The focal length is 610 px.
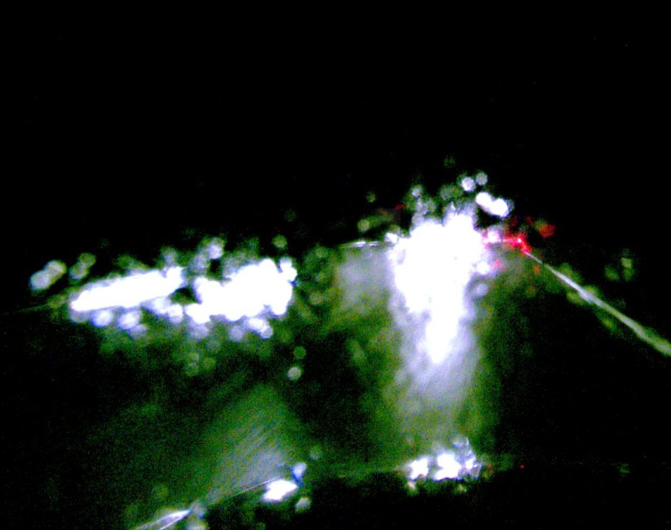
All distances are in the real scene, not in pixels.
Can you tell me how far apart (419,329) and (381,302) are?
3.36 metres

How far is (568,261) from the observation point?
64.9 ft

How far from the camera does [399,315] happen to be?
35.3 feet

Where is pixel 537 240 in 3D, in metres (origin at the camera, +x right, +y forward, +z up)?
(8.78, 26.02, 0.98)

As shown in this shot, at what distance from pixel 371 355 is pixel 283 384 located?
1.57 meters

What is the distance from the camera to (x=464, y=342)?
7.95 meters

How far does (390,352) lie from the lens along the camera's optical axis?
7658 millimetres

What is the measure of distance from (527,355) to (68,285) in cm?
767

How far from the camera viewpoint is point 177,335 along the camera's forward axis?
28.3 feet

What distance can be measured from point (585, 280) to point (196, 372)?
9.97 m

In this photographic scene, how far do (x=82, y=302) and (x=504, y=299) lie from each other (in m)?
7.48

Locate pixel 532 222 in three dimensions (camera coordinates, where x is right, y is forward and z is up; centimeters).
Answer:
(855, 2596, 178)

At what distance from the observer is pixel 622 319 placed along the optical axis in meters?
9.20

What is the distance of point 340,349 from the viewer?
318 inches

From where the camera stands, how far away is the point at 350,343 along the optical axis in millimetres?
8294

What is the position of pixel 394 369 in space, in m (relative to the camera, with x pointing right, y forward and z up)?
(0.65, 6.89, -1.14)

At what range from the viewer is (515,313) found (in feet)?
34.2
